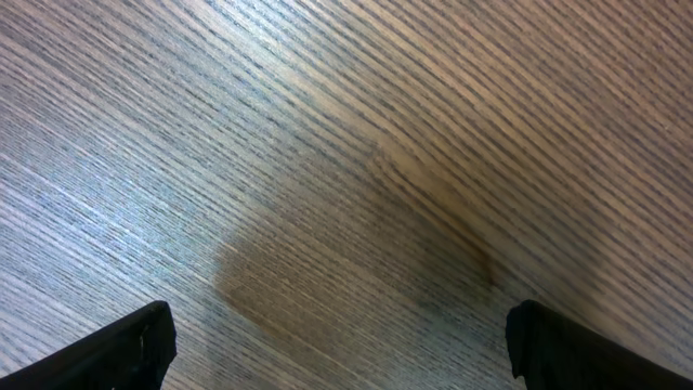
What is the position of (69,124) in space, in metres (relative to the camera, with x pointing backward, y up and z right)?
(-0.107, 0.022, -0.086)

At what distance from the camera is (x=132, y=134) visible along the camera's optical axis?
106mm

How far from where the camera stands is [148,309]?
0.085 metres

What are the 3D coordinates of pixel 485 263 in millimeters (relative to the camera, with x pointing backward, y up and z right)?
(-107, -21, 42)

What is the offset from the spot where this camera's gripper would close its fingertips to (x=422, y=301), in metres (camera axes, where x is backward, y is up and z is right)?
(-0.015, 0.000, 0.024)

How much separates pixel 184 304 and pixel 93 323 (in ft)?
0.111

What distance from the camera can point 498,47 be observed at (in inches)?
3.80

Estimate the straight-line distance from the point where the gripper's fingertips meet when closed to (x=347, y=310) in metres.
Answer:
0.017

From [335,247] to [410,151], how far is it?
0.037 m

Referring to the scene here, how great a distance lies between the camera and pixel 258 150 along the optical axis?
0.345ft

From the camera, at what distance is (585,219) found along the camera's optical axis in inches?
4.06

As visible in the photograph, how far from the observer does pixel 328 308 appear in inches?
4.43

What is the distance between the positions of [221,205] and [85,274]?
0.054 meters

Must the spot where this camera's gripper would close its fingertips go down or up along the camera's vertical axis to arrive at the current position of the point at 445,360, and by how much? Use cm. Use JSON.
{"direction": "down", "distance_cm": 2.0}

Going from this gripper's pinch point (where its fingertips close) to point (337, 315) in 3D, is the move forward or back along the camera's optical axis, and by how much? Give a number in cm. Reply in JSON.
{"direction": "forward", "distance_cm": 1.8}

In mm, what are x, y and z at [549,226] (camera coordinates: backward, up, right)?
(-104, -9, 60)

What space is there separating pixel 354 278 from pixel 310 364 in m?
0.034

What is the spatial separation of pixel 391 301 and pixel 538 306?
0.042 meters

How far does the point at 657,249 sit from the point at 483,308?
54mm

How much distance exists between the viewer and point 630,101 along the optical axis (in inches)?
3.81

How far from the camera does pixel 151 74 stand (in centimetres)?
10.3

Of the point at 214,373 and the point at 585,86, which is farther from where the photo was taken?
the point at 214,373

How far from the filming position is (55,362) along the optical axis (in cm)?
6.1
